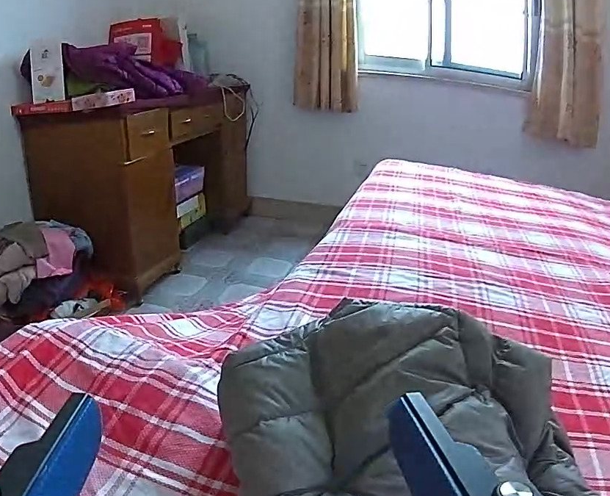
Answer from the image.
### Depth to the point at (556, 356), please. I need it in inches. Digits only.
20.6

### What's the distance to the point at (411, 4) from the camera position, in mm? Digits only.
2077

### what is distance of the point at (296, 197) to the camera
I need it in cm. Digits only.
254.6

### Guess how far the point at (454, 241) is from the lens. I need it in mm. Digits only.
867

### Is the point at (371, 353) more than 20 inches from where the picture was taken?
nope

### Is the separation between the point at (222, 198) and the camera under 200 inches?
yep

